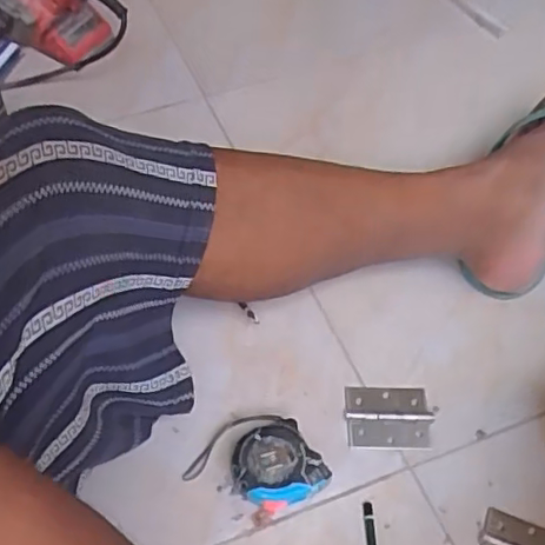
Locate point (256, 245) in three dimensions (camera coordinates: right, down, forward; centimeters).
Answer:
(-1.6, -2.2, 60.3)

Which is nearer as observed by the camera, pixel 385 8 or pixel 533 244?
pixel 533 244

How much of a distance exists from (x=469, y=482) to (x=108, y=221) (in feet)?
1.252

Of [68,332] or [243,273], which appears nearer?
[68,332]

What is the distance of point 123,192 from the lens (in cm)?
50.9

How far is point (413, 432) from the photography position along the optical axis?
0.629 metres

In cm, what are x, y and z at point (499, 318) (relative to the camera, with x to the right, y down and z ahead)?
(22.6, 4.8, 71.7)

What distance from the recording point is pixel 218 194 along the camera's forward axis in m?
0.572

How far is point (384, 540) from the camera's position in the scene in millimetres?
571

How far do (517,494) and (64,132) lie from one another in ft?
1.569

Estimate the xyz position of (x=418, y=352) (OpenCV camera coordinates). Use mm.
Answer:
(139, 79, 681)

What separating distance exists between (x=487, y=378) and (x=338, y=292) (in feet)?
0.538

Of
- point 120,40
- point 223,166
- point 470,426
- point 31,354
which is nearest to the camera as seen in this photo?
point 31,354

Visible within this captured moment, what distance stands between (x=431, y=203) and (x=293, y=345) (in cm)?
18.2

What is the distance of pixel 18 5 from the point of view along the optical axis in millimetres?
841

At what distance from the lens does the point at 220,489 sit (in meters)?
0.582

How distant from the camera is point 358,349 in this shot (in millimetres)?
675

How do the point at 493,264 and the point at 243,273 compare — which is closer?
the point at 243,273

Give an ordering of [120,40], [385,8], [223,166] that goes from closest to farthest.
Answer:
[223,166] < [120,40] < [385,8]

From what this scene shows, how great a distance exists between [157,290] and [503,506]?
350 millimetres

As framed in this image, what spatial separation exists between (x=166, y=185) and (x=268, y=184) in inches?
3.89

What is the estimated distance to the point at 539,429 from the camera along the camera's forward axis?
2.133ft

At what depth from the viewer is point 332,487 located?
597 mm
